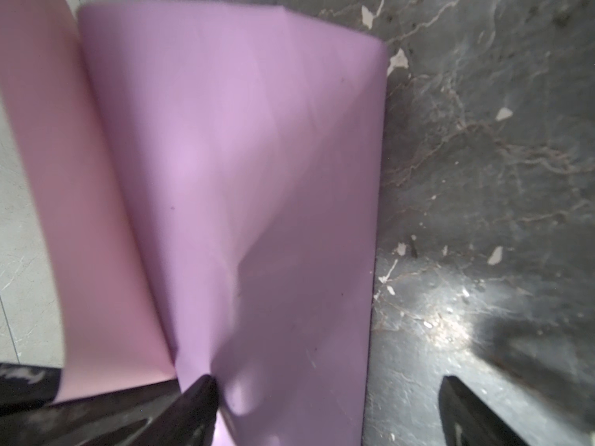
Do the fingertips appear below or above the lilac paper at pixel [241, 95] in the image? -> Below
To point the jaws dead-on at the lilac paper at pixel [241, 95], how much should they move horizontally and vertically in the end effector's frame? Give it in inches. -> Left: 0.9 in and up: 3.4 in
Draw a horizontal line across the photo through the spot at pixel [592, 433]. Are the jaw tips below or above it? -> Above
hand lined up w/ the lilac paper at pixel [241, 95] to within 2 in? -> No
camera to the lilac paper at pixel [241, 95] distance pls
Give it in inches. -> 2.7 in
